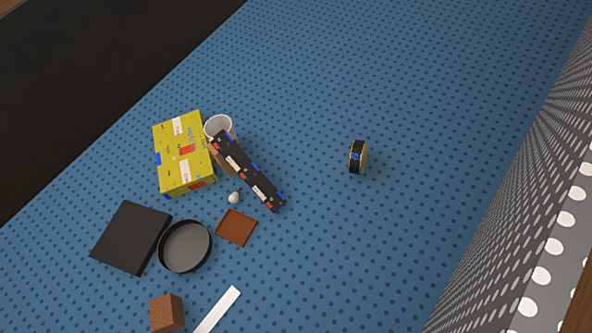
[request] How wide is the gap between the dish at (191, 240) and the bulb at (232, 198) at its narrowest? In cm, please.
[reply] 8 centimetres.
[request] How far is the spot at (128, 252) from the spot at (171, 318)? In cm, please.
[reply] 23 centimetres.
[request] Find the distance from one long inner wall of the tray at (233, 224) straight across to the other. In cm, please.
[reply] 7 centimetres.
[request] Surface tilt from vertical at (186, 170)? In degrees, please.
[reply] 90°.
